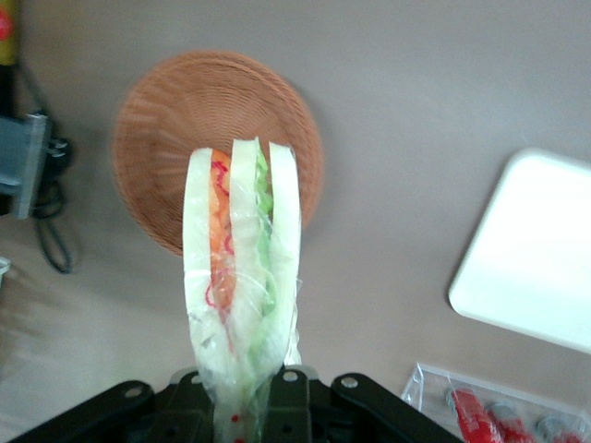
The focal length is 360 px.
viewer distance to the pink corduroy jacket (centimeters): no pink corduroy jacket in view
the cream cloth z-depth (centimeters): no cream cloth in view
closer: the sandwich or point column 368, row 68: sandwich
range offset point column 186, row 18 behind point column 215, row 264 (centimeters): 34.9
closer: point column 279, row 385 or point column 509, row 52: point column 279, row 385
